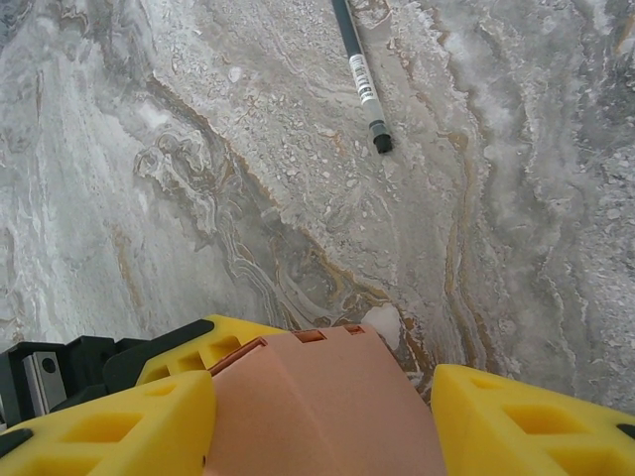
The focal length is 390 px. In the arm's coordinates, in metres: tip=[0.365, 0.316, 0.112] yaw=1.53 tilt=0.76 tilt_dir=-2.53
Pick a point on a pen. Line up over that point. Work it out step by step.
Pen: pixel (367, 91)
Spot straight below the gripper: (427, 340)
Offset right in the picture ≈ -0.019 m
Offset up in the picture ≈ 0.119 m
Picture right, in the arm's axes = (cos(yaw), sin(yaw)) = (cos(1.53), sin(1.53)) = (0.041, 0.999)
Picture up, in the arm's axes = (-sin(yaw), cos(yaw)) = (-0.999, 0.041)
Move = offset right × picture right + offset up × picture up = -0.019 × (0.041, 0.999) + 0.119 × (-0.999, 0.041) = (-0.120, -0.014) m
Target = tip + move = (0.365, 0.316) + (-0.120, -0.014) = (0.245, 0.302) m
Length of the move = √((-0.120)² + (-0.014)²) = 0.121 m
Already lined up (within 0.02 m)? 0.121 ≥ 0.02, so no
